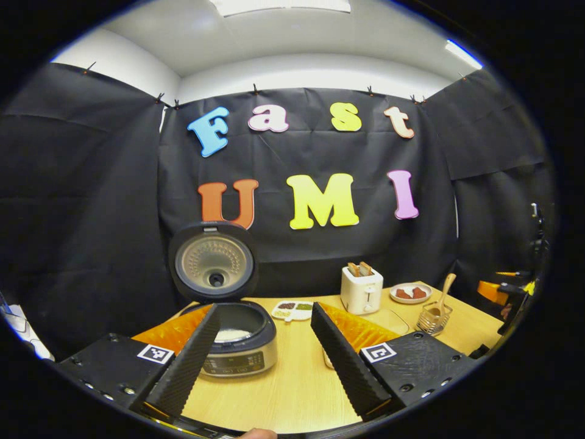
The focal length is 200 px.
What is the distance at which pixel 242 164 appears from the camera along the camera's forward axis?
3.095 feet

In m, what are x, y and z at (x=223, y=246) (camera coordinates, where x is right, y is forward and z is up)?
(-0.158, 0.427, -0.072)

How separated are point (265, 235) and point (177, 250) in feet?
1.81

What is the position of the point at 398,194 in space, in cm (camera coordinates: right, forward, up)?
(56.4, 91.7, 14.7)

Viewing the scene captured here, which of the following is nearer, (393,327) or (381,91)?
(393,327)

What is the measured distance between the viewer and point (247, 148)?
94.3 cm

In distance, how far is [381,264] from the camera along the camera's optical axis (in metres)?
0.93

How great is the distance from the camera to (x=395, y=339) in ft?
0.23

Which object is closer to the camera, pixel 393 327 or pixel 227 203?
pixel 393 327

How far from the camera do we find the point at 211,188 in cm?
92.8

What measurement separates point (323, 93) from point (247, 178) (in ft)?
2.53

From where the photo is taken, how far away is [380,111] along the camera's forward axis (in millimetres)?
935

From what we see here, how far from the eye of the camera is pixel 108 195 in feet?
1.90

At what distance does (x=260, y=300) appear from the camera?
827 millimetres

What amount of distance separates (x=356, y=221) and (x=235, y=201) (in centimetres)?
61.3

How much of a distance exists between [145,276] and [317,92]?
5.015 feet

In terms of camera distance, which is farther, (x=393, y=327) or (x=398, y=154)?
(x=398, y=154)

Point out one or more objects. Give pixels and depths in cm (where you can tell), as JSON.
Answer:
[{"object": "rice cooker", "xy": [242, 347], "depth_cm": 28.0}, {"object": "holder", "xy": [434, 318]}]
